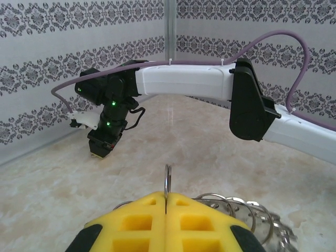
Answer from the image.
What's the camera's distance to the surface at column 222, row 101, in cm? Use a full sentence.
From where the picture was taken, the surface at column 222, row 101 is about 89.9 centimetres away.
What's the camera's distance to the surface at column 18, row 136, in cm? Use a full sentence.
From where the picture was taken, the surface at column 18, row 136 is about 59.5 centimetres away.
What's the camera's distance to the surface at column 280, row 119, in cm? Use a full sentence.
From where the picture was taken, the surface at column 280, row 119 is about 33.8 centimetres away.
